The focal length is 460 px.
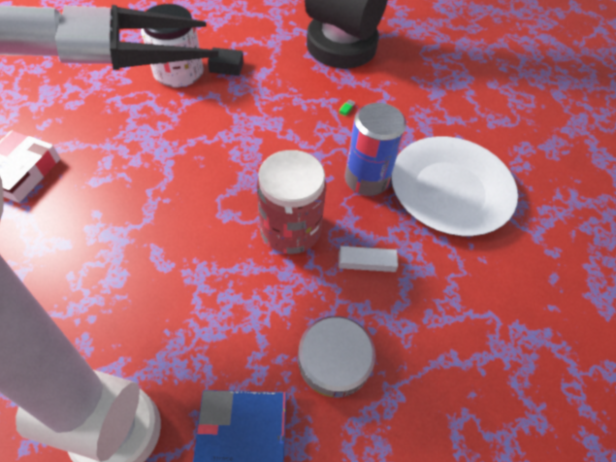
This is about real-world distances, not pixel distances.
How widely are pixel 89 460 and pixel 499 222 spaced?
55.6 centimetres

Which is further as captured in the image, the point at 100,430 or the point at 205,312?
the point at 205,312

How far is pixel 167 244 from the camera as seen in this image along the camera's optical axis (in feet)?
1.997

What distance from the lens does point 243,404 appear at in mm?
477

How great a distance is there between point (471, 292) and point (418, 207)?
0.451 feet

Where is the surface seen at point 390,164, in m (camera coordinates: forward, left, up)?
(0.616, -0.111, 0.089)

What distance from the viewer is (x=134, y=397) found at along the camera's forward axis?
16.00 inches

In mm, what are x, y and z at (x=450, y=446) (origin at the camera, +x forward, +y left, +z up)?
(489, -152, -230)

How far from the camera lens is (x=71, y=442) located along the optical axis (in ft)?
1.183

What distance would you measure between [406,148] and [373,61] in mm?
232

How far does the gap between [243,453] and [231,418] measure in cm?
3.6

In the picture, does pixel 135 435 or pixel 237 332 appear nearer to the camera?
pixel 135 435

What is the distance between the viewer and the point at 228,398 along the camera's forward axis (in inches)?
18.86

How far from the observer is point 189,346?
536 millimetres

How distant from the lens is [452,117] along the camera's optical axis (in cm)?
76.4

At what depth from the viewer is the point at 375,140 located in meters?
0.569

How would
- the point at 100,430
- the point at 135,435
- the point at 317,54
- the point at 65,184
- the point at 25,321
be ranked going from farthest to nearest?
the point at 317,54 → the point at 65,184 → the point at 135,435 → the point at 100,430 → the point at 25,321
